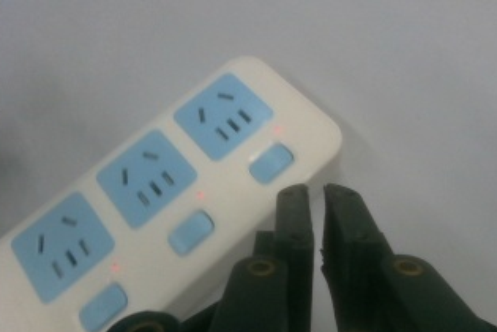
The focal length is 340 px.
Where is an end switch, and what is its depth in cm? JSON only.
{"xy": [270, 163], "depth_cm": 14.2}
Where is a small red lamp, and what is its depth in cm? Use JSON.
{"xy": [278, 127], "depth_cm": 14.8}
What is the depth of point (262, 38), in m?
0.204
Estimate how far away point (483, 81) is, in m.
0.180
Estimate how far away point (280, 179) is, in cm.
13.9
